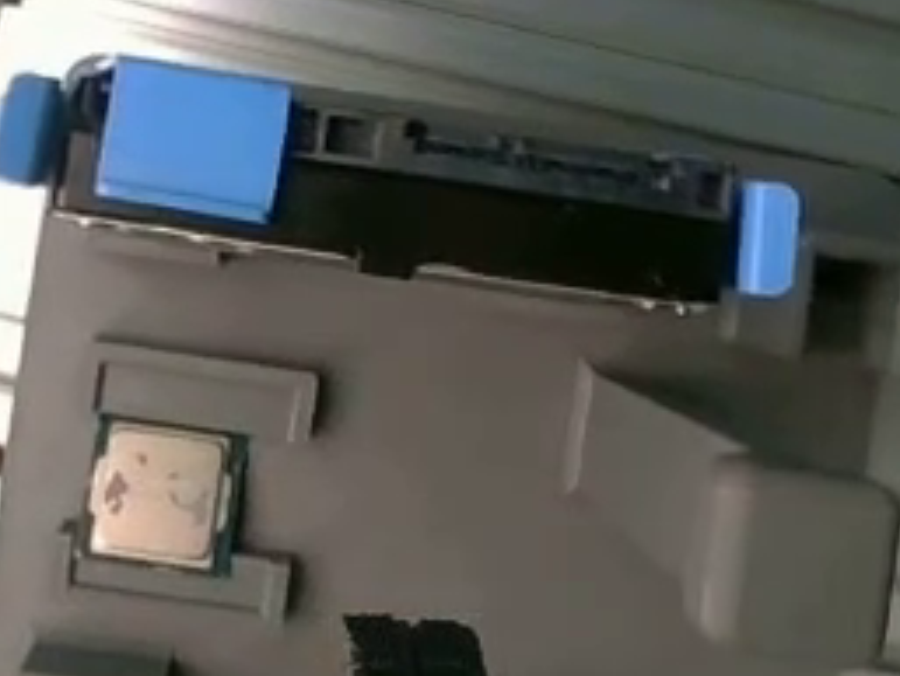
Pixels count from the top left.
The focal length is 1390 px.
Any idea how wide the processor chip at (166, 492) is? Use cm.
3.5 centimeters

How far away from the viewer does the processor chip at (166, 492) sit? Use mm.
342 millimeters

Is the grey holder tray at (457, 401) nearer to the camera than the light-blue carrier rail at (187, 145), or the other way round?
the light-blue carrier rail

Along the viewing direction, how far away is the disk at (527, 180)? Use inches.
8.1 inches

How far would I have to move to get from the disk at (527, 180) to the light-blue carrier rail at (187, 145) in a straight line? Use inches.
2.0 inches

